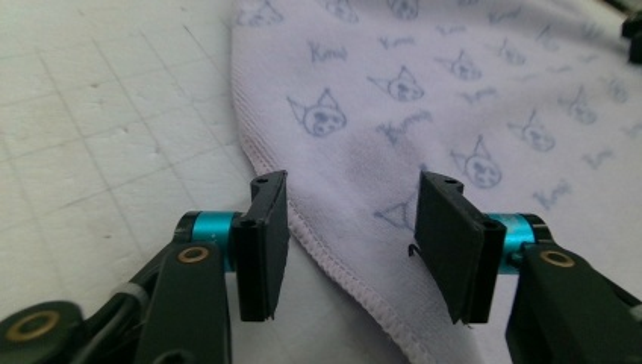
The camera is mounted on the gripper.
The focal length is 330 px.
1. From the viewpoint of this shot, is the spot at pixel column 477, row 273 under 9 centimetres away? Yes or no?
yes
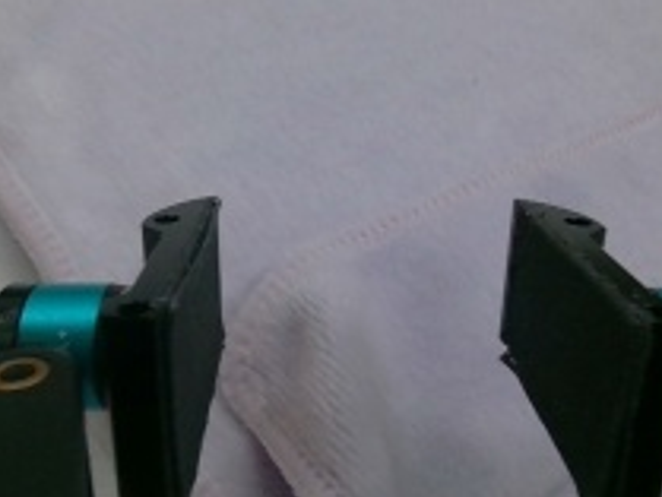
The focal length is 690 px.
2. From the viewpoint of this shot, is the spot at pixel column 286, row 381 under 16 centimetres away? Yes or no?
yes
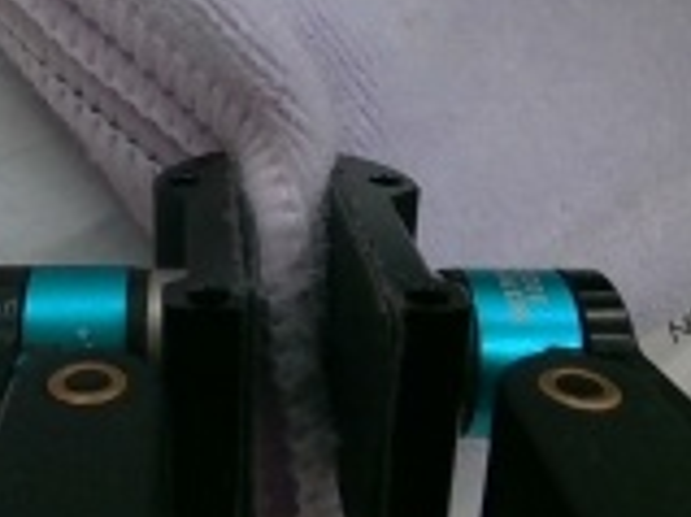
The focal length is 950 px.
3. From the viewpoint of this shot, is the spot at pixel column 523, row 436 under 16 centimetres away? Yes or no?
yes
